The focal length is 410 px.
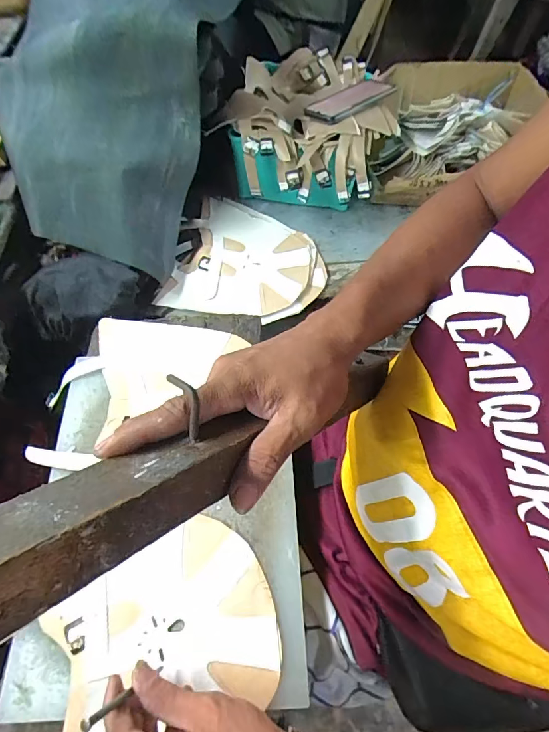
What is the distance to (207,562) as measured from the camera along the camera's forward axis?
0.418 m

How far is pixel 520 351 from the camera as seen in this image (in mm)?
261

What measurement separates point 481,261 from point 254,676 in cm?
40.1

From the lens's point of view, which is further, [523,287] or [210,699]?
[210,699]

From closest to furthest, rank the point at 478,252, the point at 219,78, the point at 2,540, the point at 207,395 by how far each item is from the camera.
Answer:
the point at 2,540 < the point at 207,395 < the point at 478,252 < the point at 219,78

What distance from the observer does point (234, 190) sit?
0.900 metres

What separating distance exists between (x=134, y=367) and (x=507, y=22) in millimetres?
2172

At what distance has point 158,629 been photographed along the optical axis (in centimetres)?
39.2

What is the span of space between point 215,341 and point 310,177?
36.5cm

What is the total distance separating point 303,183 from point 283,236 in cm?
9.6

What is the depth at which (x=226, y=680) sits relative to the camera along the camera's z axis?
372 millimetres

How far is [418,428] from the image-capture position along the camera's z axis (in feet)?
1.134

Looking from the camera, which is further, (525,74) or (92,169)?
(525,74)

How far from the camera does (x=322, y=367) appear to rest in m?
0.280

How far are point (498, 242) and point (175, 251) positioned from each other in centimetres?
55.7

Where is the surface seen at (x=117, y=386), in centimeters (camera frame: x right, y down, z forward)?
(-19.7, 2.6, 51.9)

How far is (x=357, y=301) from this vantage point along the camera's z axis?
1.027 ft

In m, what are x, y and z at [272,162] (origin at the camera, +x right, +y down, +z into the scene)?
(-0.003, -0.354, 0.717)

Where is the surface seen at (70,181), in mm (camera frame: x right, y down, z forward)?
(-291, -263, 588)

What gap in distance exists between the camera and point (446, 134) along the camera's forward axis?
745mm

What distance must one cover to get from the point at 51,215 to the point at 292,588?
23.32 inches

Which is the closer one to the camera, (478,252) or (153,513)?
(153,513)

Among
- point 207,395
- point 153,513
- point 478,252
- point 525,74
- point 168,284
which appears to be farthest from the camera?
point 525,74
